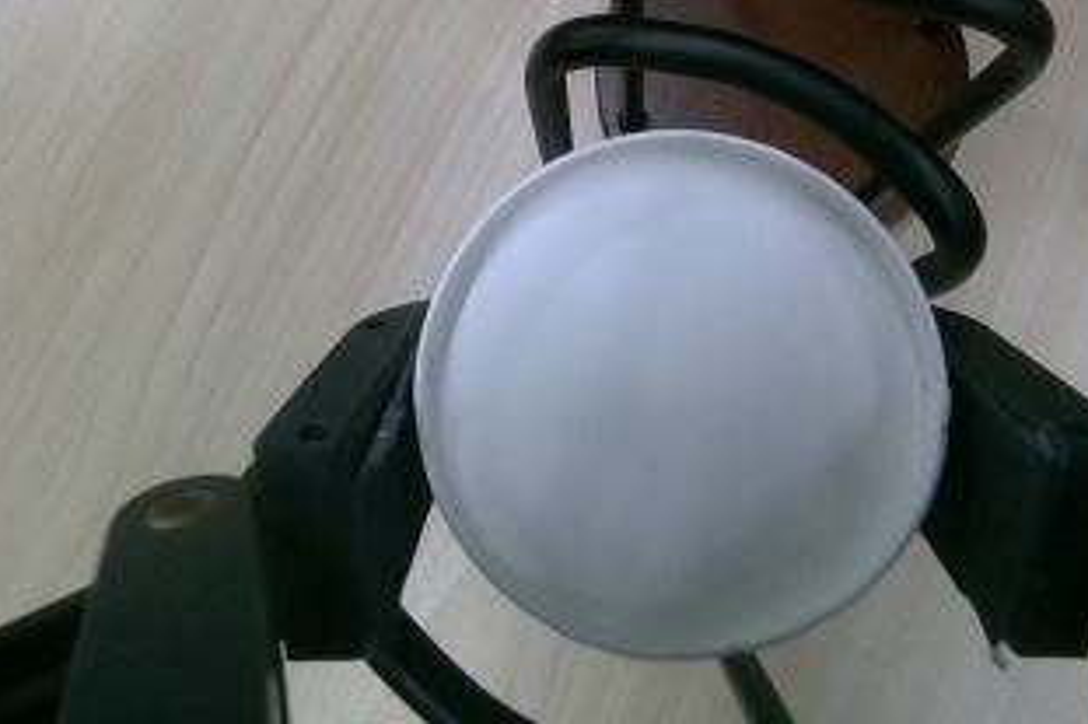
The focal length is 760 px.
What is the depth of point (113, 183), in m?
0.229
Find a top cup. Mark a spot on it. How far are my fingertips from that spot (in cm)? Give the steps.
Where the fingertips would meet: pixel (653, 355), depth ≈ 11.4 cm
Top cup: pixel (683, 393), depth ≈ 7.9 cm
Forward = object depth - fingertip depth = 7.9 - 11.4 = -3.5 cm
Right of the fingertips ≈ 0.0 cm
Down from the fingertips ≈ 0.2 cm
Straight-line distance = √(forward² + right² + down²) = √((-3.5)² + 0.0² + 0.2²) = 3.5 cm
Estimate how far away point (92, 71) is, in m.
0.234
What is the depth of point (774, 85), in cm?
9.0
